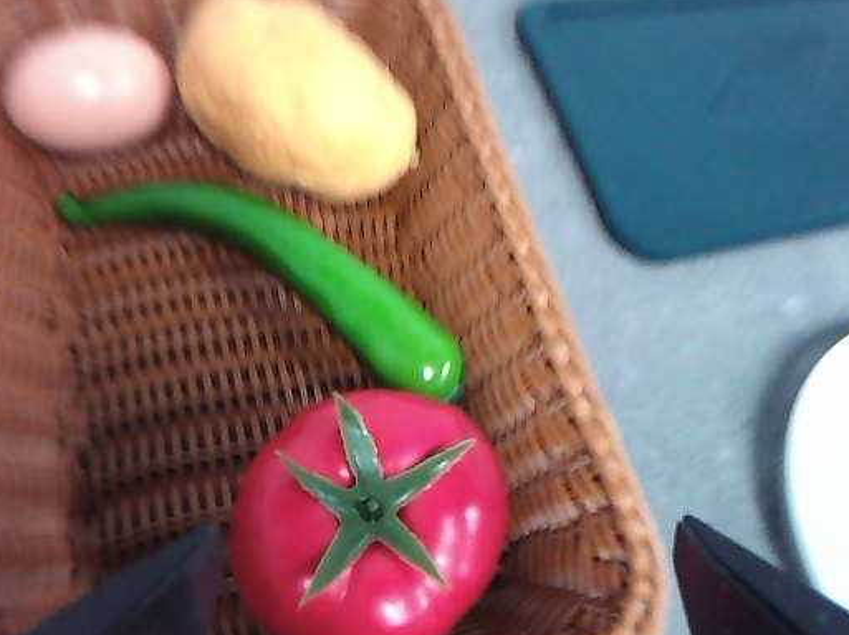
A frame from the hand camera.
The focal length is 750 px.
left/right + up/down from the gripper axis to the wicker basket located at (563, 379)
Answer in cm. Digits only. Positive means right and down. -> [+3.6, +2.0]
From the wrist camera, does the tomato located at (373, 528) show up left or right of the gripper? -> left
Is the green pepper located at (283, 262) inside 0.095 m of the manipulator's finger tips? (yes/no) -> no
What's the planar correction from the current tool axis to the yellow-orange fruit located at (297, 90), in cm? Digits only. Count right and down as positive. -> [-5.5, -6.8]
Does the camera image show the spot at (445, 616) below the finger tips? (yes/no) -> yes
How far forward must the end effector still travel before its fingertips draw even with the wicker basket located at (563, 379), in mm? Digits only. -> 122
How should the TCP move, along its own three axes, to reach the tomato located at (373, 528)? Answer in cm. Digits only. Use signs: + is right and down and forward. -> [-2.2, +4.0, +6.5]
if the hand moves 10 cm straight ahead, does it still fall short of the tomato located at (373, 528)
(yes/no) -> no
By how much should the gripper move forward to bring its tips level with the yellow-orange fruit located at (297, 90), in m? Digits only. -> 0.176
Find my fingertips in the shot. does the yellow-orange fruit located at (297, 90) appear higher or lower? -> higher
